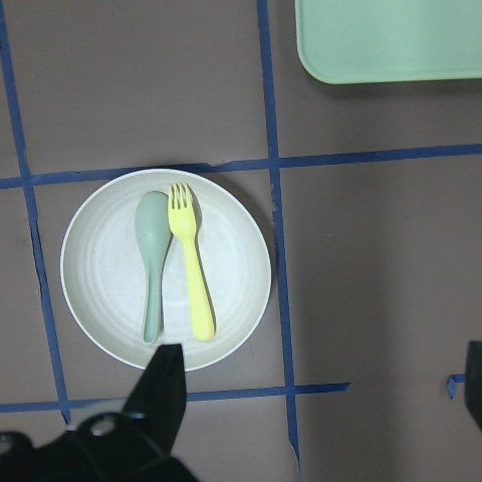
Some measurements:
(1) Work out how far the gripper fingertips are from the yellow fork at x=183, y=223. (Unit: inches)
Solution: Something like 11.9 in.
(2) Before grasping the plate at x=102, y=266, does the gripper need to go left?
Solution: Yes.
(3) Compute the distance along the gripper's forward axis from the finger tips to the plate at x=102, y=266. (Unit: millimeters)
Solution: Roughly 293 mm.
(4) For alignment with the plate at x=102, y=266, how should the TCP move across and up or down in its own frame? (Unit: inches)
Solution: Move 8.0 in left and 2.0 in down.
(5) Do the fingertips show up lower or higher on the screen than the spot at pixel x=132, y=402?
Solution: In the picture, the fingertips appear higher than the spot at pixel x=132, y=402.
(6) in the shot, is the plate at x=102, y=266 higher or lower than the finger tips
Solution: In the shot, the plate at x=102, y=266 appears higher than the finger tips.
